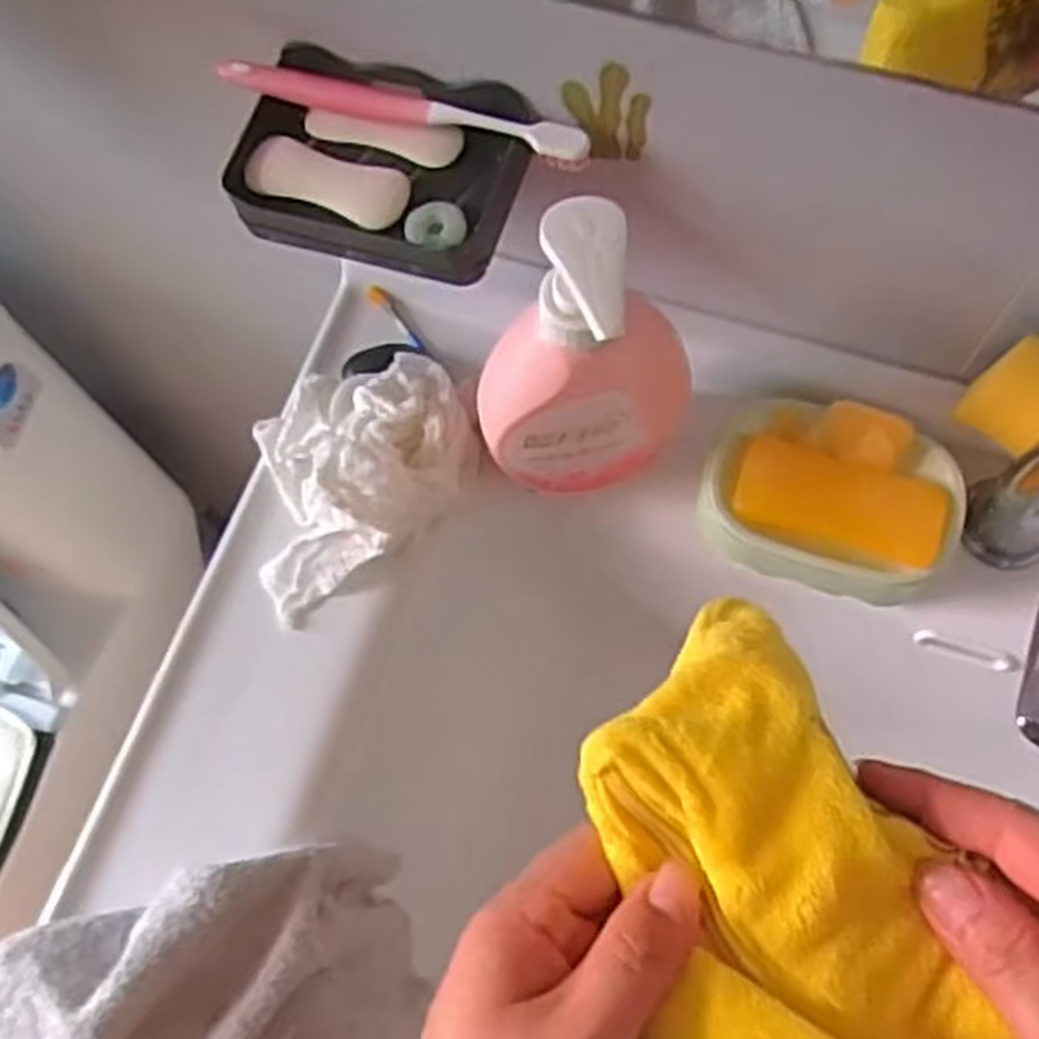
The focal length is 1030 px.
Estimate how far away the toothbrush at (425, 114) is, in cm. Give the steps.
Edge pixels: (218, 71), (591, 149)
True size parallel to the image plane ≈ 18.3 cm
Apparent size = √((591 − 218)² + (149 − 71)²) = 381 px
Depth = focal length × true size / apparent size = 1030 × 18.3 / 381 = 49.5 cm
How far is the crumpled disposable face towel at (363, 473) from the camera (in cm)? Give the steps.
Edge pixels: (259, 580), (468, 414)
True size parallel to the image plane ≈ 14.4 cm
Apparent size = √((468 − 259)² + (580 − 414)²) = 267 px
Depth = focal length × true size / apparent size = 1030 × 14.4 / 267 = 55.6 cm
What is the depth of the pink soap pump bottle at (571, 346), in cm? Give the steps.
Edge pixels: (582, 196), (582, 491)
True size parallel to the image plane ≈ 13.6 cm
Apparent size = 491 − 196 = 295 px
Depth = focal length × true size / apparent size = 1030 × 13.6 / 295 = 47.5 cm
